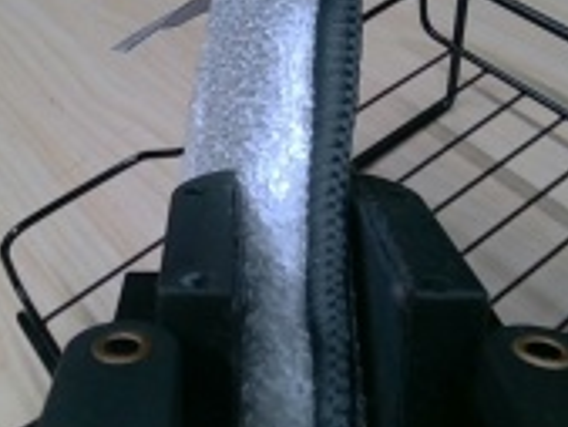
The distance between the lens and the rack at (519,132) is 310 mm.
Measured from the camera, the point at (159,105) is 341 mm away.
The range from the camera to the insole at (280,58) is 110 mm.
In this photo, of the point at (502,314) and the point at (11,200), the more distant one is the point at (11,200).
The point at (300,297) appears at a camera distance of 90 mm.
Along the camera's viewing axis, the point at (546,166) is 298 mm out.
